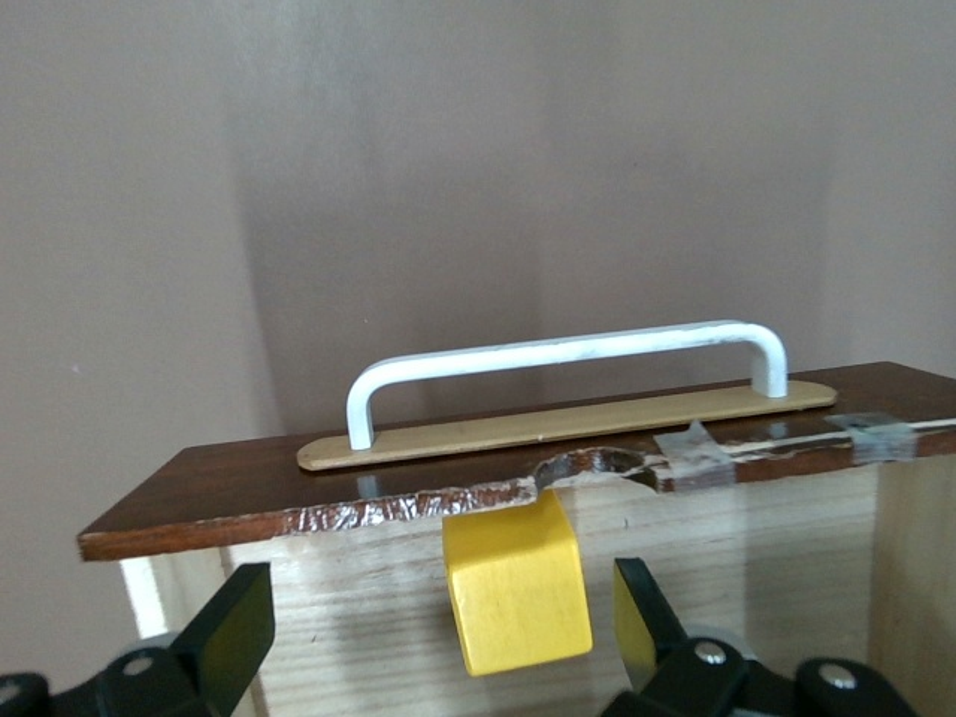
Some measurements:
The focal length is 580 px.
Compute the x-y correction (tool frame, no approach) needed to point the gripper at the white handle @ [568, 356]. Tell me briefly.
0.042 m right and 0.056 m up, then it's aligned.
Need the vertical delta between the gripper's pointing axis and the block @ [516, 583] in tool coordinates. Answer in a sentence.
It's 0.021 m down.
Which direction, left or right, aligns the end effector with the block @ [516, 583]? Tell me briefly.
Right, that's it.
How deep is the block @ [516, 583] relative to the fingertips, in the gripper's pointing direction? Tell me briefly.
0.032 m.
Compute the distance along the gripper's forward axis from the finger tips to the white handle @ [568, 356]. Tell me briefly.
Approximately 0.050 m.
